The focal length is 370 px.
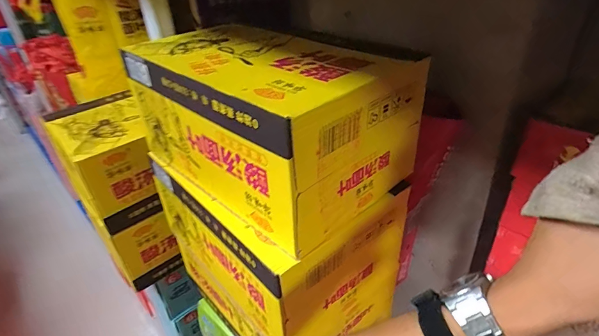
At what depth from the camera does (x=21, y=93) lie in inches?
77.72

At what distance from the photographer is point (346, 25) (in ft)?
2.408

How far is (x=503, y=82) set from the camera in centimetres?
59.4

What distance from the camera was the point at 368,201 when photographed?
1.739 ft

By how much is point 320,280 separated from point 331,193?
0.139 m

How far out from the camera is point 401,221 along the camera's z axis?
0.617m

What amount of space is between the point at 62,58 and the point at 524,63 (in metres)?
1.576

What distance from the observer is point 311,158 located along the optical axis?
40.0 cm

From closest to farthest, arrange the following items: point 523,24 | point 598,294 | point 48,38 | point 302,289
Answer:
point 598,294
point 302,289
point 523,24
point 48,38

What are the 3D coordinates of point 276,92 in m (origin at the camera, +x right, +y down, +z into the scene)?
(-0.026, -0.085, 0.409)

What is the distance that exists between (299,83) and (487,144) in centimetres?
40.8

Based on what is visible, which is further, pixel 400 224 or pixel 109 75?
pixel 109 75

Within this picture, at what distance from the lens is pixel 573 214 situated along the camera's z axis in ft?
0.743

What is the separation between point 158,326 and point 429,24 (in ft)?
7.453

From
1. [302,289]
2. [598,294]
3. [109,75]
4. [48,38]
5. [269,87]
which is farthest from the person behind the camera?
[48,38]

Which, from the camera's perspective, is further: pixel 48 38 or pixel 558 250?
pixel 48 38

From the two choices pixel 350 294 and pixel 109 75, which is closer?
pixel 350 294

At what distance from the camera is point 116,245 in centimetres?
80.7

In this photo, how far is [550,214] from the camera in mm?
240

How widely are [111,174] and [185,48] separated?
0.334 metres

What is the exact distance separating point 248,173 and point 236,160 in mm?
24

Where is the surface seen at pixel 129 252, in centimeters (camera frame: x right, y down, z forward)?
(-39.1, 19.4, 84.1)

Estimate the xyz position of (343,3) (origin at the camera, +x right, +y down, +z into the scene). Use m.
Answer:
(0.093, -0.348, 0.772)
